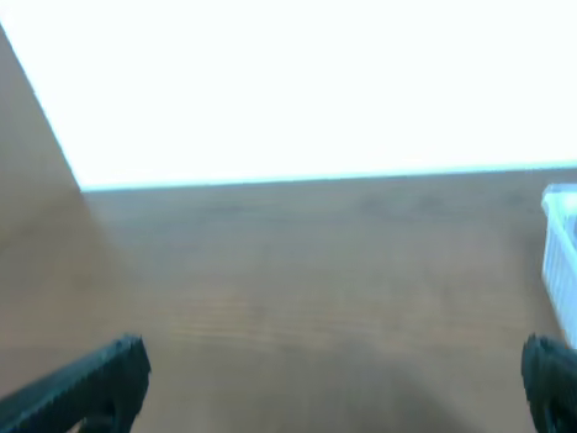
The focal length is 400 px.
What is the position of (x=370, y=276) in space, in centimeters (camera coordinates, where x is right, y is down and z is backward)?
(8.8, 6.5, -42.3)

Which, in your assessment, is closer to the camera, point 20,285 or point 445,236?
point 445,236

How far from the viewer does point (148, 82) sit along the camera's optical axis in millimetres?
626

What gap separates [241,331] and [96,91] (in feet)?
1.55

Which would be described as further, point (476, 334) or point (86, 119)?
point (86, 119)

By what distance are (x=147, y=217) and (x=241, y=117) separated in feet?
0.67

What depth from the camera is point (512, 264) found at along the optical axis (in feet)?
1.30

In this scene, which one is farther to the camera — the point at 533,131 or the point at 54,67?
the point at 54,67

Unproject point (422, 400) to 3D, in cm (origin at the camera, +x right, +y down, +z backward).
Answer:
(10.2, 14.0, -29.5)

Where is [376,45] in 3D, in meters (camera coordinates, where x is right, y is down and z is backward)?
(0.118, -0.229, -0.523)

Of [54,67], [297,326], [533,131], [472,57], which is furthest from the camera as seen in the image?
[54,67]

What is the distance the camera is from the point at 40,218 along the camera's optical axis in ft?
2.21

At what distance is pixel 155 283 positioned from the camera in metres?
0.48

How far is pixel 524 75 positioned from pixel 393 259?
0.32 meters

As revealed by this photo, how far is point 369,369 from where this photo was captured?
32.7 centimetres

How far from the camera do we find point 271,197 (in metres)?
0.61

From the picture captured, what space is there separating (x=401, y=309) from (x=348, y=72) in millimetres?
340

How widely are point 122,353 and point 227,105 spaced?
0.57 meters

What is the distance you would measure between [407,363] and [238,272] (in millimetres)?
220

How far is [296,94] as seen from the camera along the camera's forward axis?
587 mm

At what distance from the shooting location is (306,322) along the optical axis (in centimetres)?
38.5

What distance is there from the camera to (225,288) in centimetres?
45.0

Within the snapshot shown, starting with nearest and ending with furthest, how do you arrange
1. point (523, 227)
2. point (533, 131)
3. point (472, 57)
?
point (523, 227) < point (472, 57) < point (533, 131)
